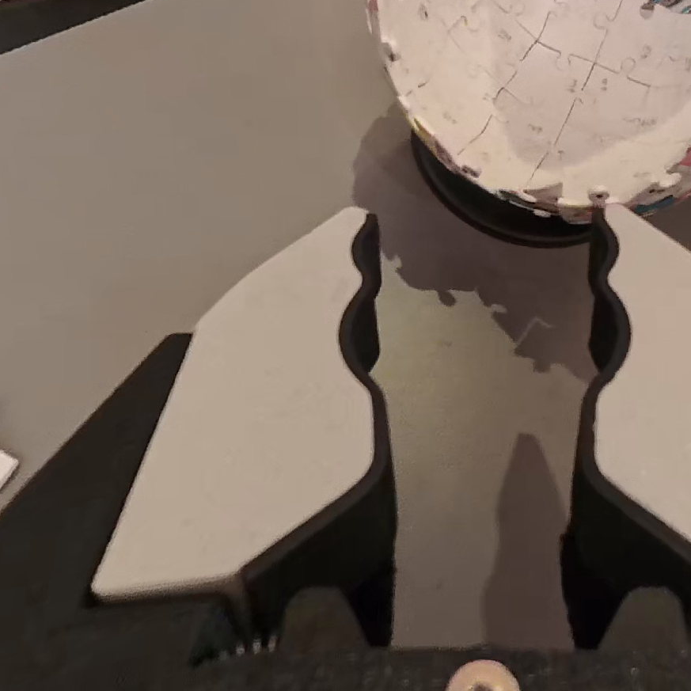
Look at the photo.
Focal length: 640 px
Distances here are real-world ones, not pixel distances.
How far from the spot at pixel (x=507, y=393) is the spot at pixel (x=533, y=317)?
Approximately 1.1 in

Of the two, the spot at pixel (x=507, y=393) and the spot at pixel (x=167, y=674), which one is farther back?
The spot at pixel (x=507, y=393)

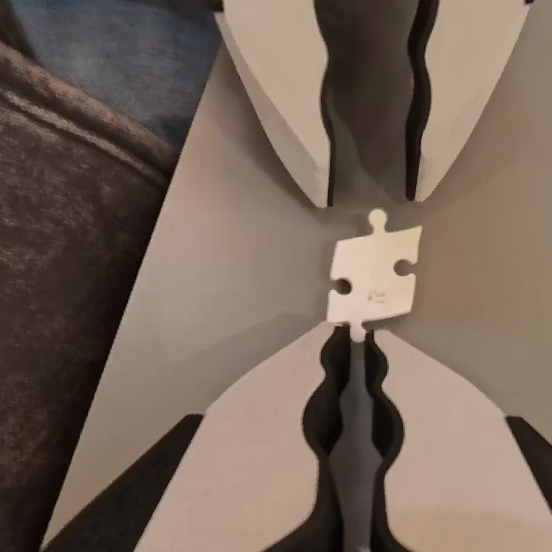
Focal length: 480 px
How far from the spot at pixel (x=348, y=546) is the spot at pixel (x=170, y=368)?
Approximately 3.0 in

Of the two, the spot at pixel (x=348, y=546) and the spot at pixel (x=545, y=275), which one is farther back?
The spot at pixel (x=545, y=275)

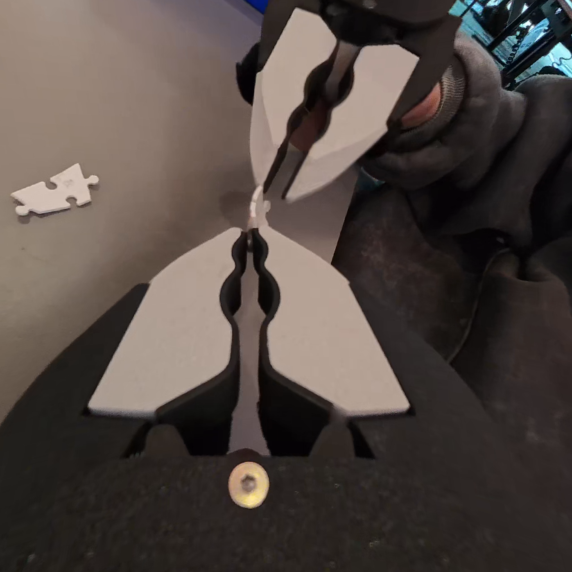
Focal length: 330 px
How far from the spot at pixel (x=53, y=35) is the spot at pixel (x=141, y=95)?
Approximately 2.8 in

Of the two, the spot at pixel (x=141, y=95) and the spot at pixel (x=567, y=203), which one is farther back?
The spot at pixel (x=567, y=203)

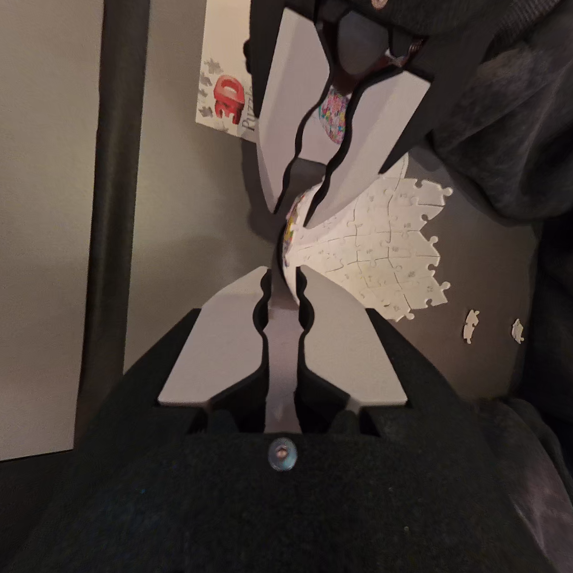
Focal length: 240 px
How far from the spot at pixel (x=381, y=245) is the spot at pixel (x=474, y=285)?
Approximately 8.7 in

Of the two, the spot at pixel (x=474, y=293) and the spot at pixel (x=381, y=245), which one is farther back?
The spot at pixel (x=474, y=293)

